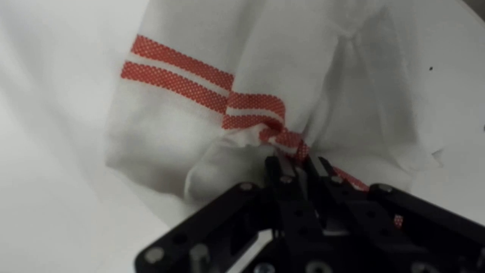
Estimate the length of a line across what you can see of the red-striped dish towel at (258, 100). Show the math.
Actual size ≈ 16.9 cm
Edges: (113, 100), (415, 100)
Apparent size = 415 − 113 = 302 px
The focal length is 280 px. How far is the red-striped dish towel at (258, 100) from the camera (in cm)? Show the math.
Distance = focal length × actual size / apparent size = 280 × 16.9 / 302 = 15.7 cm
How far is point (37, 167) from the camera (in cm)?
16.5
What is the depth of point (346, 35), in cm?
14.5
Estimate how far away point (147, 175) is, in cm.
16.3
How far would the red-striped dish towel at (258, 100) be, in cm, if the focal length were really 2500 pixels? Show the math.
Distance = focal length × actual size / apparent size = 2500 × 16.9 / 302 = 139.9 cm
